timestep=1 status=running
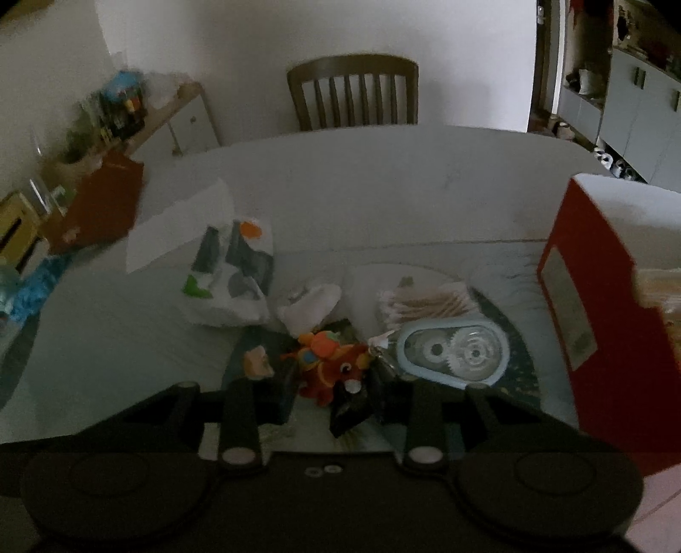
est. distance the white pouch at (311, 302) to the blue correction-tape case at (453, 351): 10.7 centimeters.
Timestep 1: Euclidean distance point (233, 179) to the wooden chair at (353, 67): 76.7 centimeters.
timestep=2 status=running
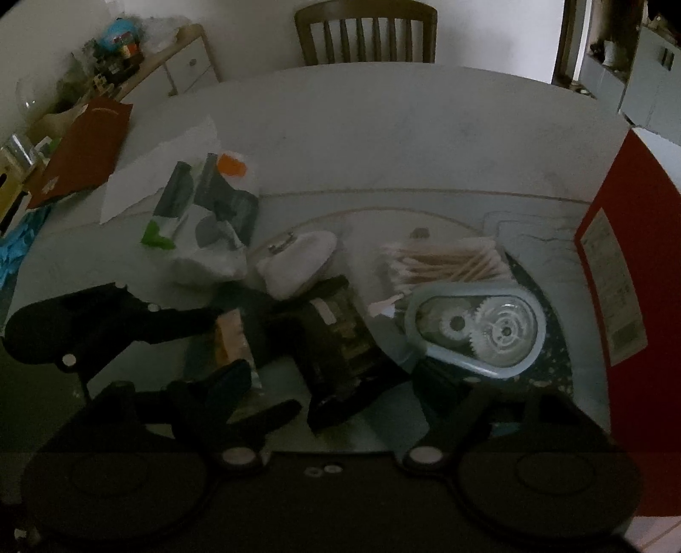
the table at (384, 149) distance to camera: 26.5 centimeters.
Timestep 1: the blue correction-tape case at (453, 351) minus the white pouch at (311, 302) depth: -3.5 centimeters.
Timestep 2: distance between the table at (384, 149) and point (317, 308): 17.8 centimeters.
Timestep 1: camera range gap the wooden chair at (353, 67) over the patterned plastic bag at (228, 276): 63.8 centimeters.
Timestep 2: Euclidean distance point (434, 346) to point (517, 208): 14.8 centimeters.
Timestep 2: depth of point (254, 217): 23.6 centimeters.
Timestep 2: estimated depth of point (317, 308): 16.4 centimeters.
